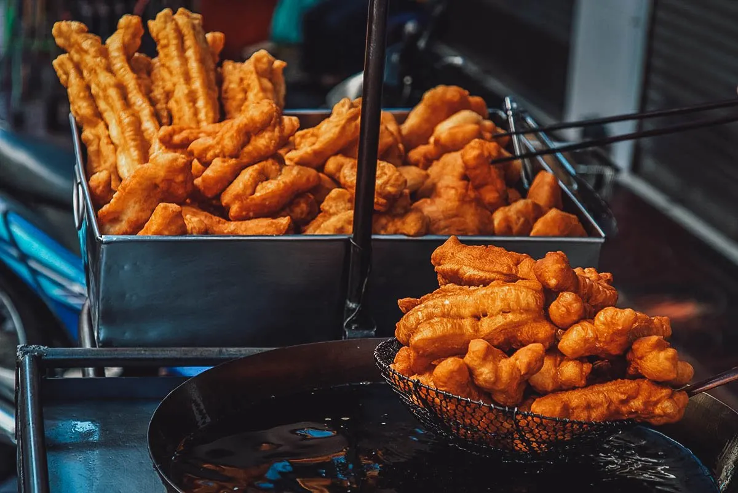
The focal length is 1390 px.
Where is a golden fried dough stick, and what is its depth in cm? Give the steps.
Location: (104, 93)
Endpoints: (69, 21), (139, 164)
Apparent span = sqrt((139 - 69)^2 + (164 - 21)^2) = 159 px
Real span ≈ 19.9 cm
Depth = focal length * real span / apparent span = 1390 * 19.9 / 159 = 174.0 cm
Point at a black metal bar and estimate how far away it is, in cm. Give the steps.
Location: (135, 355)
Endpoints: (24, 355), (272, 348)
Apparent span = sqrt((272 - 24)^2 + (355 - 348)^2) = 248 px
Real span ≈ 25.4 cm
Depth = focal length * real span / apparent span = 1390 * 25.4 / 248 = 142.4 cm
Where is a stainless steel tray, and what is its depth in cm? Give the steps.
Location: (265, 277)
Endpoints: (88, 292), (601, 244)
Apparent span = sqrt((601 - 88)^2 + (292 - 244)^2) = 515 px
Real span ≈ 57.1 cm
Depth = focal length * real span / apparent span = 1390 * 57.1 / 515 = 154.1 cm
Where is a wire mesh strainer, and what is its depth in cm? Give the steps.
Location: (489, 418)
Endpoints: (383, 376), (633, 425)
Apparent span = sqrt((633 - 383)^2 + (425 - 376)^2) = 255 px
Real span ≈ 22.7 cm
Depth = focal length * real span / apparent span = 1390 * 22.7 / 255 = 123.7 cm
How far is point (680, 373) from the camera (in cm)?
124.2
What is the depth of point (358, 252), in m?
1.49
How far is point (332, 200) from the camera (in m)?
1.62
